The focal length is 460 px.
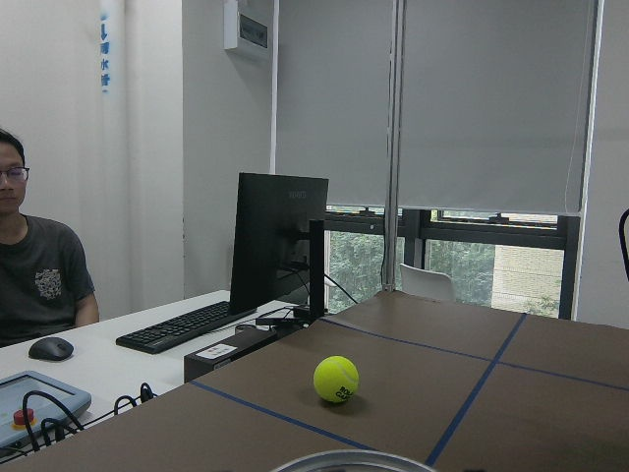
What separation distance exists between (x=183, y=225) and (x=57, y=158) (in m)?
0.798

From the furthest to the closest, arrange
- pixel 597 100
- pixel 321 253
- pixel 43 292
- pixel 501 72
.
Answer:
pixel 501 72 → pixel 597 100 → pixel 43 292 → pixel 321 253

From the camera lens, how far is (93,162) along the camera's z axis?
8.241ft

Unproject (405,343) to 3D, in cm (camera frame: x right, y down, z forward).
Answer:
(19.1, 22.2, 95.8)

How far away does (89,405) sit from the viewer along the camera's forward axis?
85.7 centimetres

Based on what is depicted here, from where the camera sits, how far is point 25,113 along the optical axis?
2.300m

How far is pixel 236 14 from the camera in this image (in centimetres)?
249.1

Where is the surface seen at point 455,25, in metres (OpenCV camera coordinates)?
(0.732, -1.105, 2.364)

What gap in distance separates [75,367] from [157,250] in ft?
4.903

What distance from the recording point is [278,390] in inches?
28.67

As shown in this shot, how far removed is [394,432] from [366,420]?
0.152 ft

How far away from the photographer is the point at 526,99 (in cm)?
225.1

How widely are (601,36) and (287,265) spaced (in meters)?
1.881

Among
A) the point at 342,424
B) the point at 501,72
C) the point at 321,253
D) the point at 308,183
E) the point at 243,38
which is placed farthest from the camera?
the point at 243,38

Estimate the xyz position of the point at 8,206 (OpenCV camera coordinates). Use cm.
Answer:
(-91.9, -9.3, 136.4)

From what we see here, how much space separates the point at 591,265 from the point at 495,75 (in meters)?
1.038

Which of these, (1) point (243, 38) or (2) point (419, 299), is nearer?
(2) point (419, 299)

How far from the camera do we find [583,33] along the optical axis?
2115 mm

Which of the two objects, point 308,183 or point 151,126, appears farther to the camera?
point 151,126

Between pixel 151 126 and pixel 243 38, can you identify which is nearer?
pixel 151 126

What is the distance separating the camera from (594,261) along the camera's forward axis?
2.148 meters

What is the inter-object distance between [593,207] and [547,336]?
1.403m

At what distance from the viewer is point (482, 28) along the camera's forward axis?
2307mm
